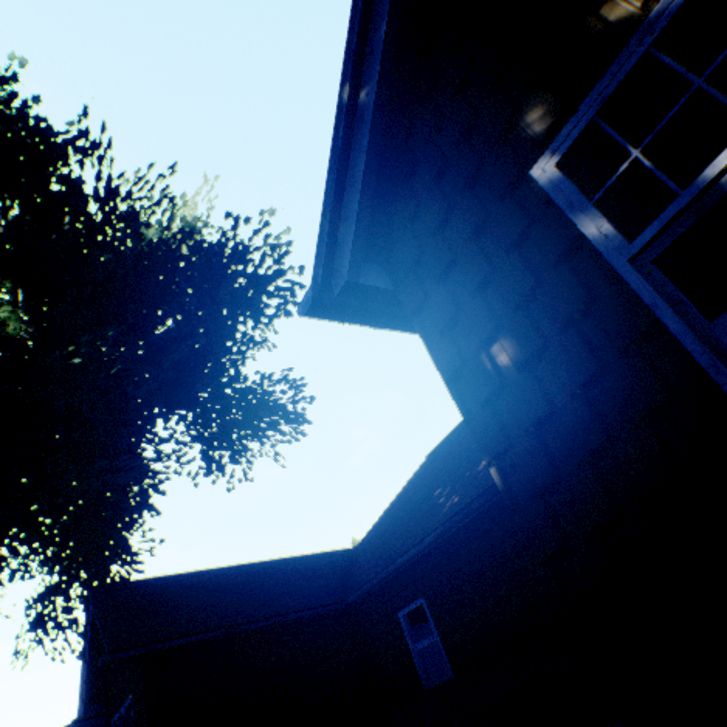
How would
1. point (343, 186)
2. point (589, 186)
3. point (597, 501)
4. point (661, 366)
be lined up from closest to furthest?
1. point (661, 366)
2. point (597, 501)
3. point (343, 186)
4. point (589, 186)

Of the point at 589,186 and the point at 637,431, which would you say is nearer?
the point at 637,431

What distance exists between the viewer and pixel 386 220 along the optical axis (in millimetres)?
3767

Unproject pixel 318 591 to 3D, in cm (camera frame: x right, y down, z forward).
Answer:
(-117, 600, 1256)

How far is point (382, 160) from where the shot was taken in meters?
3.66

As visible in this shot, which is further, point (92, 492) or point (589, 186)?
point (92, 492)

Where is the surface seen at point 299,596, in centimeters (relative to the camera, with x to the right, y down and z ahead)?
(-161, 595, 1219)

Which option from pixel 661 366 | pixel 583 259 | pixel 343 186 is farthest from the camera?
pixel 343 186

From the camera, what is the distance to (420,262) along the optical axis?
344 centimetres

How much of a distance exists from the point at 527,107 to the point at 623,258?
1096 mm

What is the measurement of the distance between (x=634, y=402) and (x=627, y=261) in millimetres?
629

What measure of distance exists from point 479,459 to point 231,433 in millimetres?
9838

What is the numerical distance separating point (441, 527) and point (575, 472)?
24.4 ft

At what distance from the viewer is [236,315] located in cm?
1822

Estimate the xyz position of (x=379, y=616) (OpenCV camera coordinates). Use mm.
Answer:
(374, 5981, 11272)

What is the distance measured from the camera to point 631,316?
222cm

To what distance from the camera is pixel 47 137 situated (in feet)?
53.8

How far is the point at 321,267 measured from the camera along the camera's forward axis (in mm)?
3545

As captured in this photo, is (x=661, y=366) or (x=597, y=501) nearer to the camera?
(x=661, y=366)

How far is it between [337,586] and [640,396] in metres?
12.5

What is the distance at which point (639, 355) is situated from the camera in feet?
7.14

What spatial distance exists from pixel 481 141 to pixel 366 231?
0.88 metres

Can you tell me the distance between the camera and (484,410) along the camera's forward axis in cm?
285
